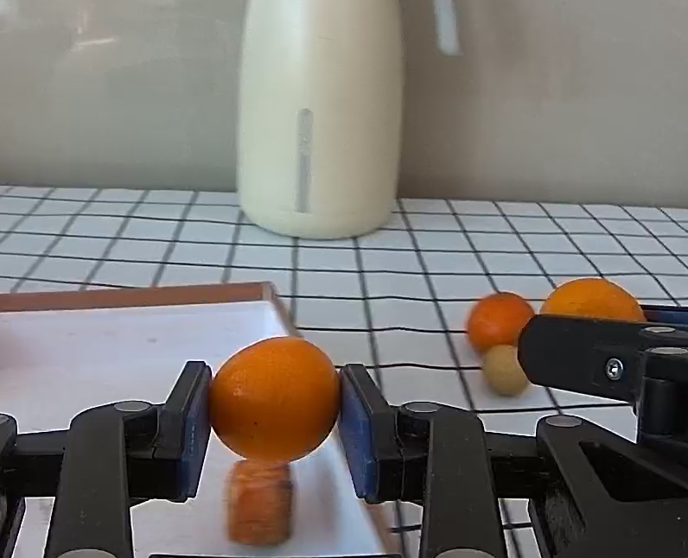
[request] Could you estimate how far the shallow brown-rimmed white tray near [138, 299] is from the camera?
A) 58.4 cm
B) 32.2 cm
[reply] B
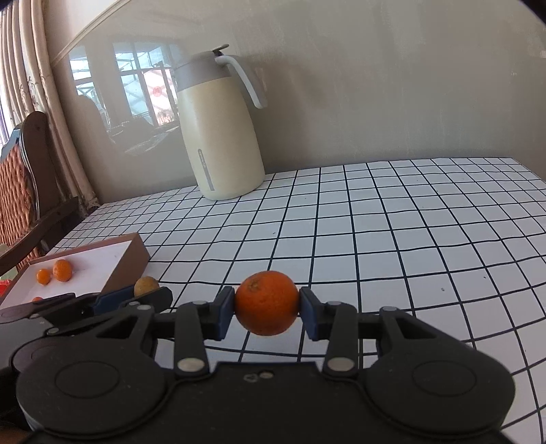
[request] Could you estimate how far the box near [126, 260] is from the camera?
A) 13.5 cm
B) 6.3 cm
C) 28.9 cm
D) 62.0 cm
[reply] C
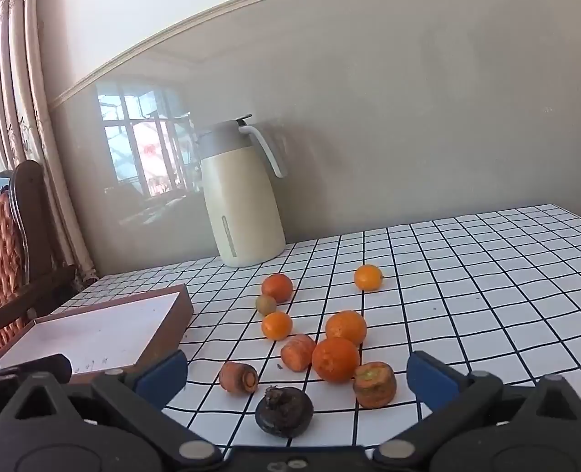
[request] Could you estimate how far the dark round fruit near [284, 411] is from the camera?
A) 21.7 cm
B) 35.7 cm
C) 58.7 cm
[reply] A
